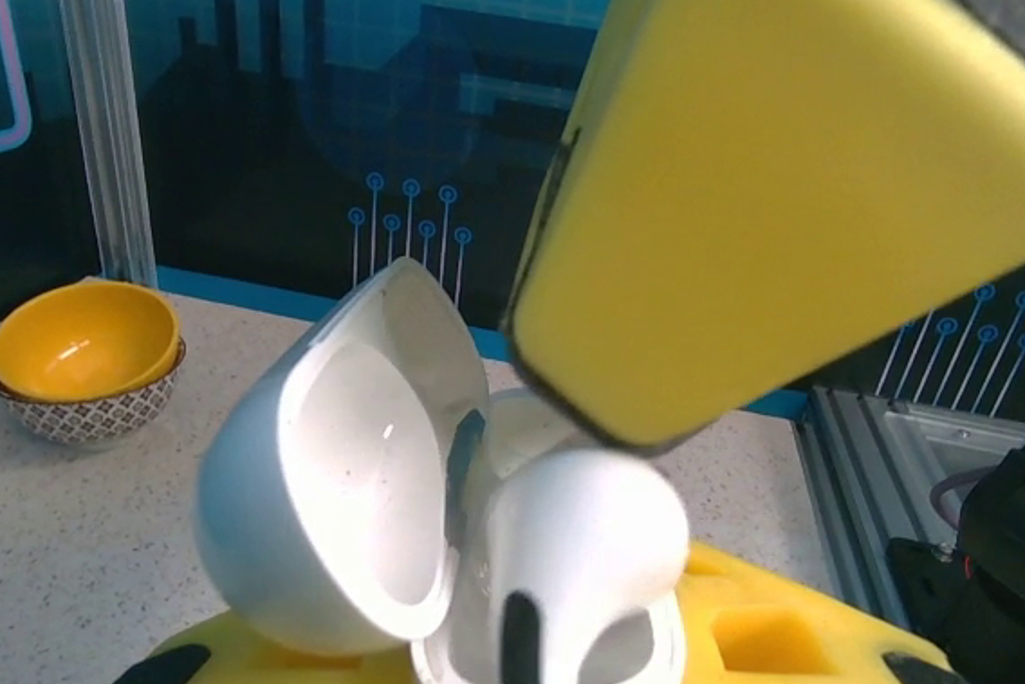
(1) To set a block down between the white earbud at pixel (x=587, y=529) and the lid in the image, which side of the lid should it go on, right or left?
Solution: right
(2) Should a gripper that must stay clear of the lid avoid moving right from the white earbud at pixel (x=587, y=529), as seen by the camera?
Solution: no
